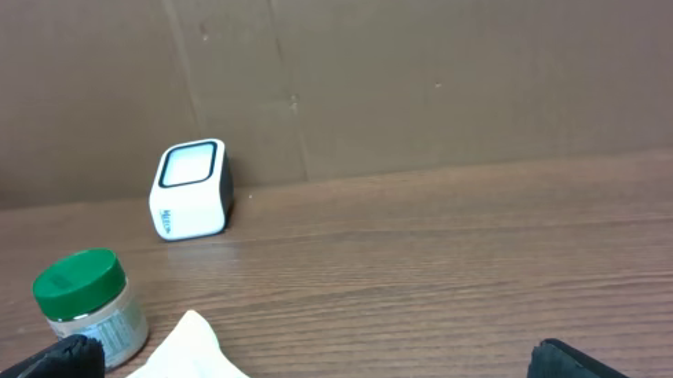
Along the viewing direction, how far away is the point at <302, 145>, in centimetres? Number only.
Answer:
64.8
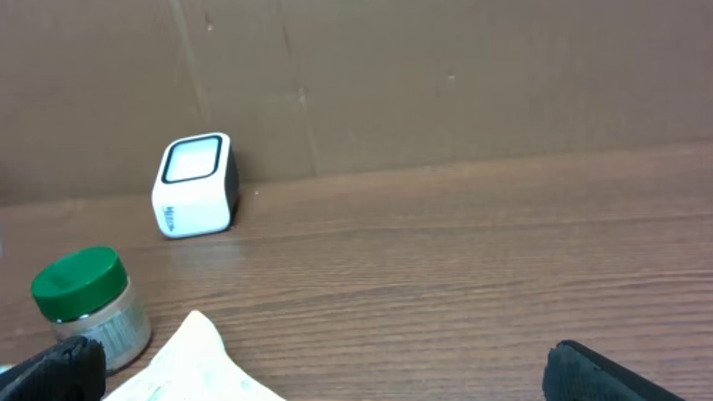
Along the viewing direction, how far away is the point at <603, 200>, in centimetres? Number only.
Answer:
49.0
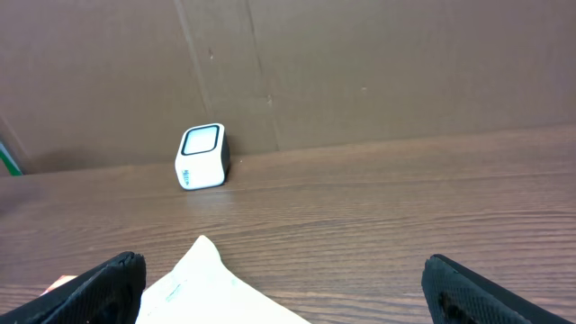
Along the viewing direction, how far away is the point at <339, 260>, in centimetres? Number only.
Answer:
34.0
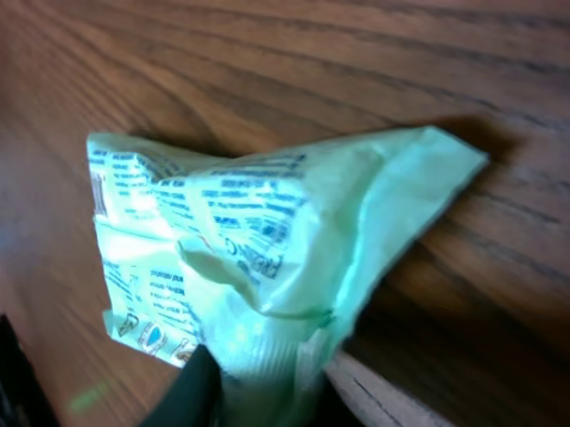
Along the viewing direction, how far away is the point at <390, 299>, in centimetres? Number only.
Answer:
8.8
